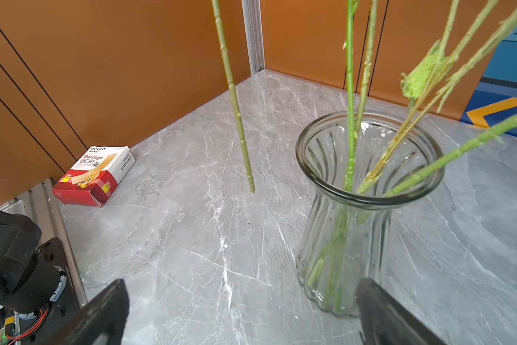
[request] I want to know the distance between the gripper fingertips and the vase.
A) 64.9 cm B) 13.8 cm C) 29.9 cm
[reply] B) 13.8 cm
